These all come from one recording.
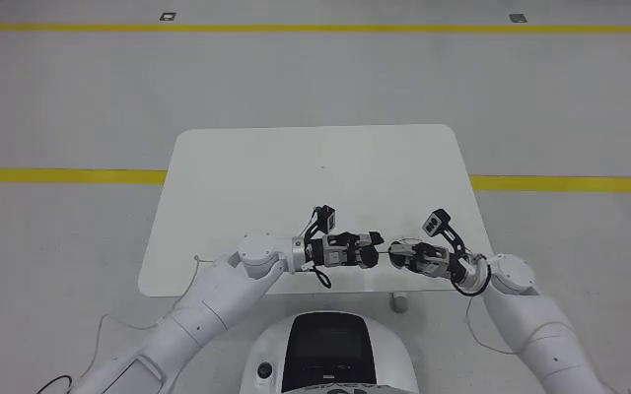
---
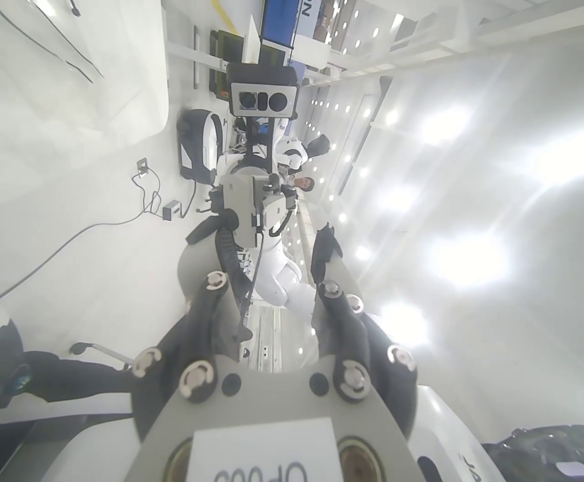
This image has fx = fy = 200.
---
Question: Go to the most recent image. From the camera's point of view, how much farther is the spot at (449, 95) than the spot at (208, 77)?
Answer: Around 162 cm

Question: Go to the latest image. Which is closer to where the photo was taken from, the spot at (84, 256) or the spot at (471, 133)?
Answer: The spot at (84, 256)

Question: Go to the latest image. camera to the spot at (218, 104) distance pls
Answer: Around 291 cm

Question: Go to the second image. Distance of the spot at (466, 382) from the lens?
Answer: Around 308 cm

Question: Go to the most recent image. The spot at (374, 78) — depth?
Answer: Around 568 cm

